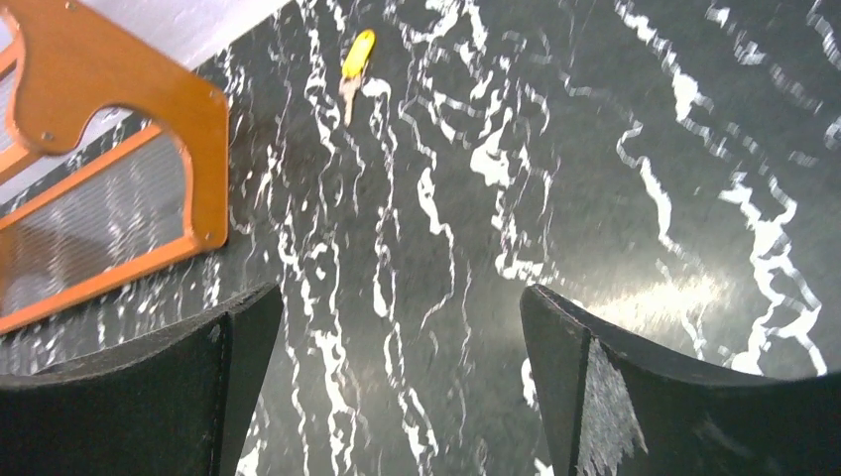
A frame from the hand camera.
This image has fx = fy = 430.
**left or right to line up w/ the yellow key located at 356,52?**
left

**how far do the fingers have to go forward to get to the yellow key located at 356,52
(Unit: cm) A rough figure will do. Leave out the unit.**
31

